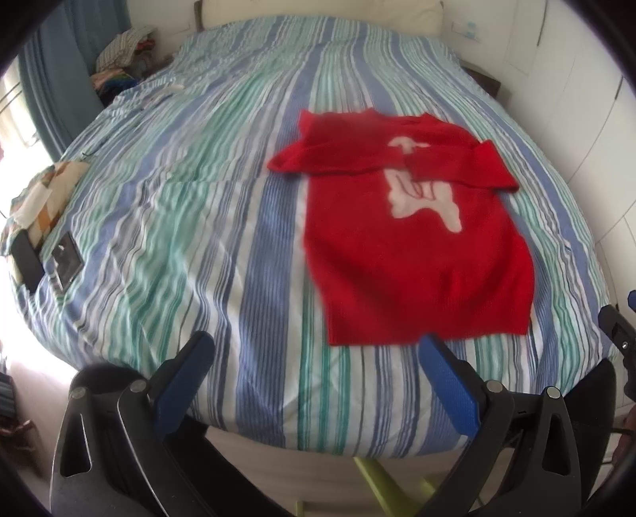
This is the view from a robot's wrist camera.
1. Find out if the small red sweater near (417, 254) is farther than 50 centimetres from the camera
True or false?
False.
2. How far away from the viewer does the striped bedspread near (190, 206) sit? Give it in centimetres. Spell it out.
Thirty-three centimetres.
3. Tell me the distance between the camera and point (275, 297). Give it in centimetres. Spell it out.
Twenty-seven centimetres.
4. How far back from the lens is point (428, 184)? Give it in centimetres. Spell it out.
Thirty-five centimetres.
5. how far away is point (312, 325) from the camera in this shot
Give it in centimetres. Spell it out.
Twenty-five centimetres.
6. distance from camera to point (277, 214)? Give it in centimetres. Spell it out.
Thirty-three centimetres.
7. In this picture, how far from the camera is point (389, 214)? Give it in centimetres. Spell it out.
Thirty-two centimetres.
